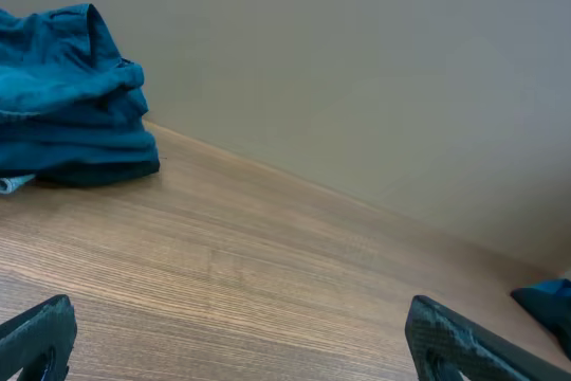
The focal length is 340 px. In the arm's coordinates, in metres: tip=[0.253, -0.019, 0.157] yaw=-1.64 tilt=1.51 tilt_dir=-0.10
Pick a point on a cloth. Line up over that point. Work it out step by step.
Cloth: pixel (25, 102)
Spot straight below the gripper: below the image
Error right in the image ≈ -0.165 m
Error up in the image ≈ 0.216 m
Image right, in the arm's axes = (cos(yaw), sin(yaw)) = (cos(-1.64), sin(-1.64)) = (-0.069, -0.998)
Image up, in the arm's axes = (-sin(yaw), cos(yaw)) = (0.998, -0.069)
Move = error right × image right + error up × image up = -0.165 × (-0.069, -0.998) + 0.216 × (0.998, -0.069) = (0.227, 0.150) m
Goal = tip + move = (0.253, -0.019) + (0.227, 0.150) = (0.480, 0.131) m
Distance to move = √(0.227² + 0.150²) = 0.272 m
Lined up to begin with (within 0.02 m)? 0.272 ≥ 0.02, so no
